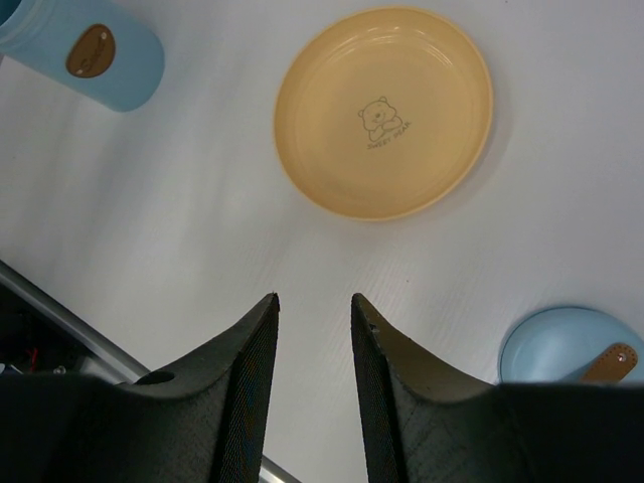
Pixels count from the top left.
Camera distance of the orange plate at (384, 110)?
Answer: 37.1 centimeters.
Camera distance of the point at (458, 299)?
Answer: 34.3 centimeters.
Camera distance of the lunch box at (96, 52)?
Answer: 38.0 centimeters.
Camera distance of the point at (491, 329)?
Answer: 33.3 centimeters.
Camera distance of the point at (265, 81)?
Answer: 41.8 centimeters.
